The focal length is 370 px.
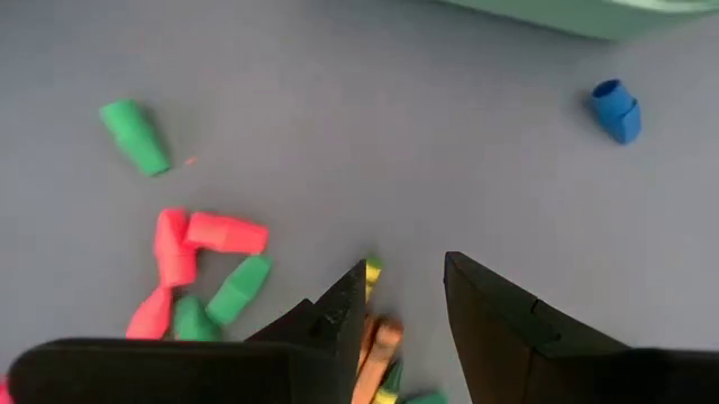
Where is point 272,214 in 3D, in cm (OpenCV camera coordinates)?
(-3.3, 0.3, 13.3)

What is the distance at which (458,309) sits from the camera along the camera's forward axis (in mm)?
89

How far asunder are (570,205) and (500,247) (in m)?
0.032

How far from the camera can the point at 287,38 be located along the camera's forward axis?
126mm

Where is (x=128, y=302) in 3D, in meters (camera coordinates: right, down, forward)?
(-0.085, 0.035, 0.131)

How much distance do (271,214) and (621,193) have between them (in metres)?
0.136

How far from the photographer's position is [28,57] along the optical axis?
0.395ft

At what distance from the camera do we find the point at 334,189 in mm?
133

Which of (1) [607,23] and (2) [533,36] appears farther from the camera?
(2) [533,36]

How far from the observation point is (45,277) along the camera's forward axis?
0.128 metres

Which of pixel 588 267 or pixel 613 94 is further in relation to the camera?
pixel 588 267

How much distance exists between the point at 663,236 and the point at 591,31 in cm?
8.8

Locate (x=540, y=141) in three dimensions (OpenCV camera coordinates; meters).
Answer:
(0.068, -0.024, 0.137)

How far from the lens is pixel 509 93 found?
0.134 metres

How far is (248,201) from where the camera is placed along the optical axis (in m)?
0.131

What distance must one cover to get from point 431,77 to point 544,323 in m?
0.096

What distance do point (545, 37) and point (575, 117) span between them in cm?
3.2

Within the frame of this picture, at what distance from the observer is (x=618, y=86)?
12.5 cm

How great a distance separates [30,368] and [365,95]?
11.5 centimetres

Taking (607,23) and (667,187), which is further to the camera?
(667,187)

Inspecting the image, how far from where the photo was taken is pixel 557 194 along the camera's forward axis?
14.0cm
